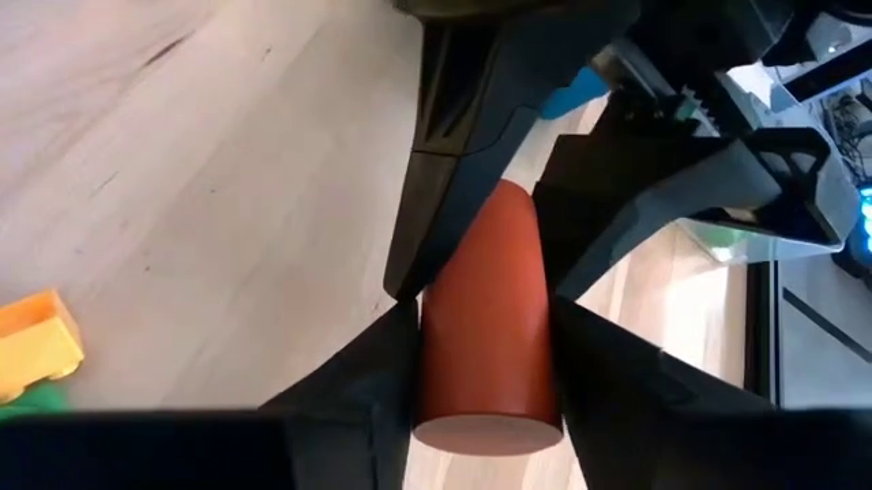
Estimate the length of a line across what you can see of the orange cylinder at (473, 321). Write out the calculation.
True span ≈ 2.7 cm
Edge pixels: (423, 327), (548, 313)
Span in pixels = √((548 − 423)² + (327 − 313)²) = 126 px
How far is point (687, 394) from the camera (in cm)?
6.1
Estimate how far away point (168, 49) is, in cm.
23.7
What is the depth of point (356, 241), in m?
0.253
